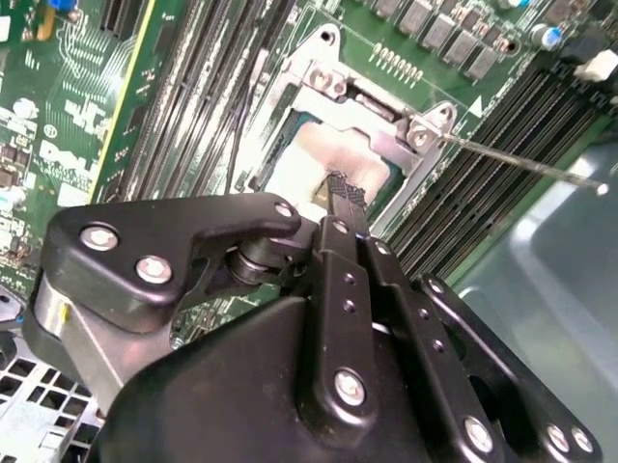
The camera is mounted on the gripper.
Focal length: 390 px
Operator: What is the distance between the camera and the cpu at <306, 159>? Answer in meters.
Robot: 0.157m from the camera.
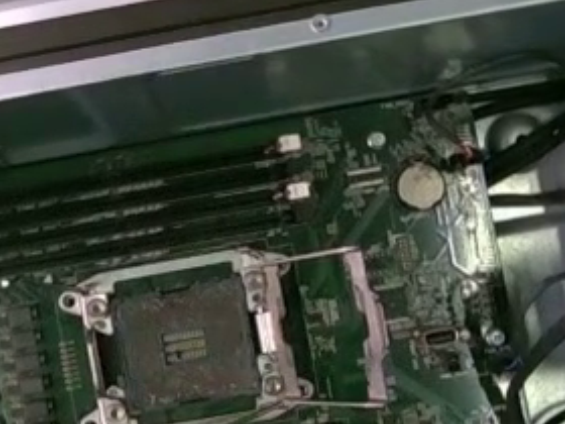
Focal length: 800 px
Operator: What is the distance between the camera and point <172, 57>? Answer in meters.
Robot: 0.207m from the camera.
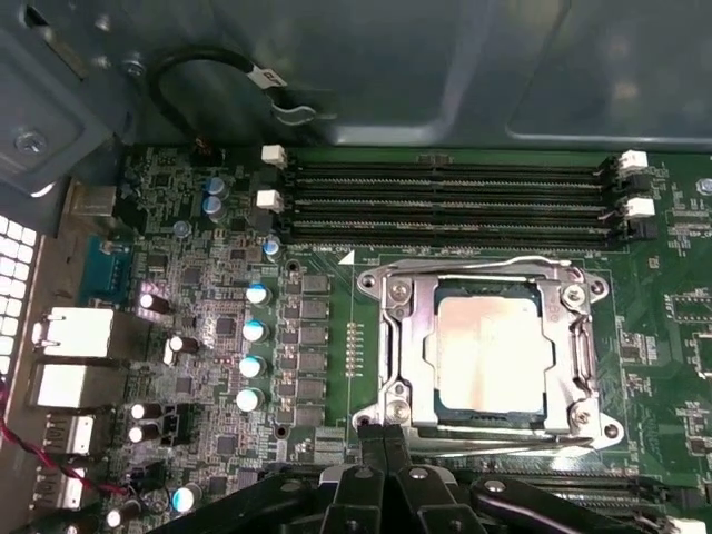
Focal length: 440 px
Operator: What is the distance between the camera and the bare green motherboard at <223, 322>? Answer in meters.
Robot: 0.181m from the camera.
